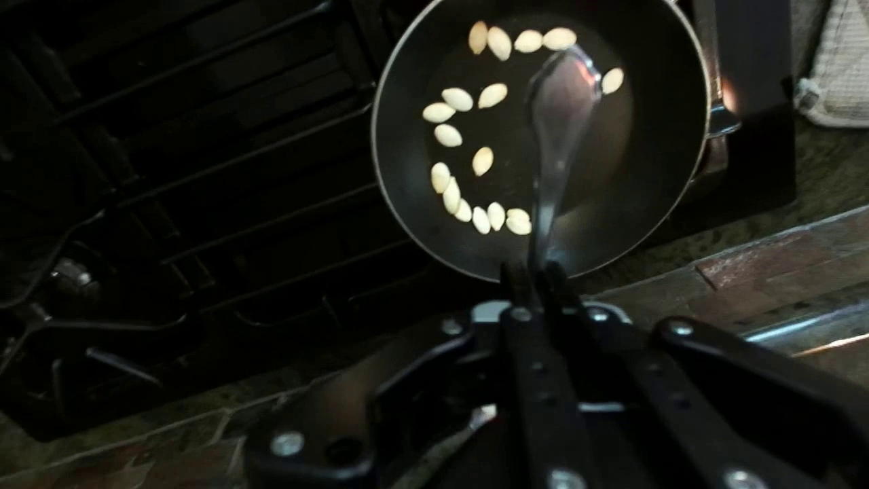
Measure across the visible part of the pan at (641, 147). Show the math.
Actual size ≈ 20.0 cm
Opposite edges: (371, 140), (705, 140)
Apparent size = 705 - 371 = 334 px
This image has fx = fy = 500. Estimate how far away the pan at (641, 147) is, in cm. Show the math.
Distance from the camera = focal length * actual size / apparent size = 500 * 20.0 / 334 = 29.9 cm
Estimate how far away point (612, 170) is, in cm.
34.2
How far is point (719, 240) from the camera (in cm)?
45.2
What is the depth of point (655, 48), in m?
0.296
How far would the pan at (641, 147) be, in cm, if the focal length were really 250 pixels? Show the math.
Distance from the camera = focal length * actual size / apparent size = 250 * 20.0 / 334 = 15.0 cm
